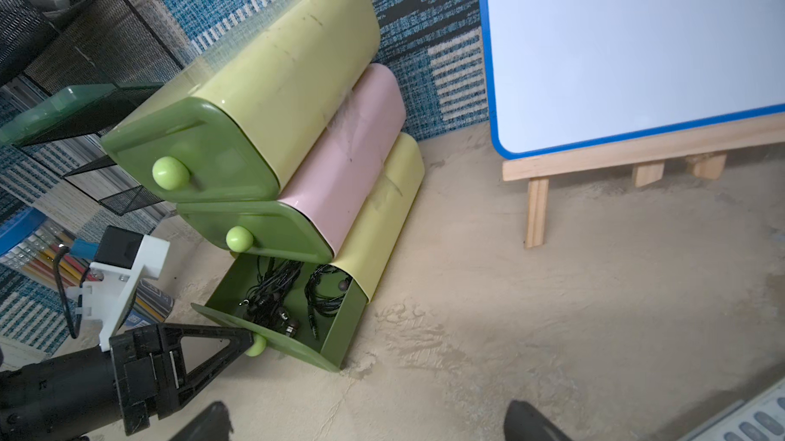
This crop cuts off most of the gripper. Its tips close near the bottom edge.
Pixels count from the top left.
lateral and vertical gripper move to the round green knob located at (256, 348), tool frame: 118 millimetres left / 127 millimetres down
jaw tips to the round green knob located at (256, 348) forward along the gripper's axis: 166 millimetres
